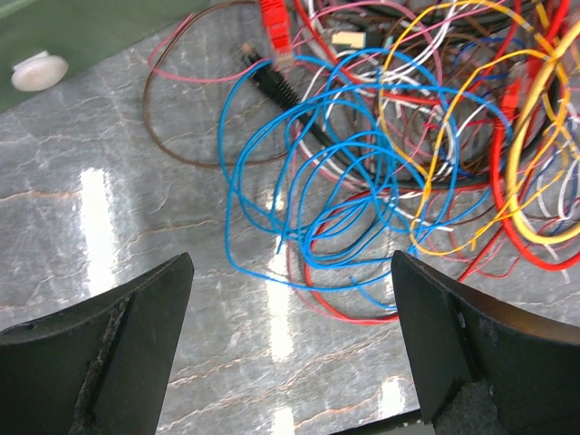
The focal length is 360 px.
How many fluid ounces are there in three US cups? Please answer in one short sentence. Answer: Three US cups contain 24 US fluid ounces.
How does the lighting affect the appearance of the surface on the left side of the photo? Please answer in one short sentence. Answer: Overhead light produces a bright, elongated reflection on the glossy surface.
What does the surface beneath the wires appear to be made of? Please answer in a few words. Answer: Grey marble or a marble-patterned material.
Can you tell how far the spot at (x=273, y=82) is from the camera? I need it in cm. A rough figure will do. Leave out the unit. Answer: 20
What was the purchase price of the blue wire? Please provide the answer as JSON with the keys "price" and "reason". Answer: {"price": null, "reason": "The purchase price of the wire cannot be determined from the photo."}
